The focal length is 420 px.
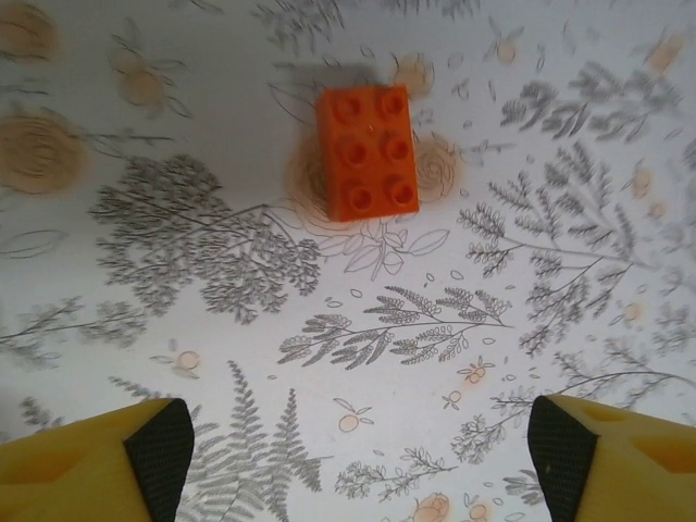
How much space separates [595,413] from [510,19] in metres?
0.17

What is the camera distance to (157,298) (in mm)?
159

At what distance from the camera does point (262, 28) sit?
159 mm

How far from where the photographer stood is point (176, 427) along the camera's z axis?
0.09 meters

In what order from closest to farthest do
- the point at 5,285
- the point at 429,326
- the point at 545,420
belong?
1. the point at 545,420
2. the point at 5,285
3. the point at 429,326

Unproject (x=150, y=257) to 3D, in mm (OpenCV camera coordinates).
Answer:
(-75, -2, 157)

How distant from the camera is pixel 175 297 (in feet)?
0.53

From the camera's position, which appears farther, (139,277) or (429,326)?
(429,326)

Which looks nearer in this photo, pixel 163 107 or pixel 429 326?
pixel 163 107

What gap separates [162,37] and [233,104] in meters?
0.03

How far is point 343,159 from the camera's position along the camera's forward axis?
15.0cm

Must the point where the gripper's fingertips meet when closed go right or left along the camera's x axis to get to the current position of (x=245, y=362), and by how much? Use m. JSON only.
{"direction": "left", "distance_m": 0.045}

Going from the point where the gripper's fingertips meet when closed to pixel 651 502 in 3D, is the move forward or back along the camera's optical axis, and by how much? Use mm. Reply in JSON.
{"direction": "back", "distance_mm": 37}

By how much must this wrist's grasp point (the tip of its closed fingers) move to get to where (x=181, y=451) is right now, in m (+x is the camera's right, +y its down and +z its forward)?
(-0.038, 0.006, -0.004)

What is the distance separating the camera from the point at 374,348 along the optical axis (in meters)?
0.18

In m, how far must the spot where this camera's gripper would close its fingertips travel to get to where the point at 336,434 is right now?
0.10

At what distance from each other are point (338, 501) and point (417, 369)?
6.9 cm

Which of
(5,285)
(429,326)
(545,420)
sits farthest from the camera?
(429,326)

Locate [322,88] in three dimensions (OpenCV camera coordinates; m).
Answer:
(-0.012, -0.069, 0.167)

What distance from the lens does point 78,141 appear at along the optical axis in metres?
0.15

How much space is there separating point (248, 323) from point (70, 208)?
0.249 feet

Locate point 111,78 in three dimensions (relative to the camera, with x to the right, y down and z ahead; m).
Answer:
(-0.085, -0.064, 0.147)

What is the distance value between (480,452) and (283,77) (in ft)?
0.63

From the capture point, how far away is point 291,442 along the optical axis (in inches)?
7.08

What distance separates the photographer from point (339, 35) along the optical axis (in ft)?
0.55

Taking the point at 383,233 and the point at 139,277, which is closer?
the point at 139,277

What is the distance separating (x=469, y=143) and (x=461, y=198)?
0.081 ft
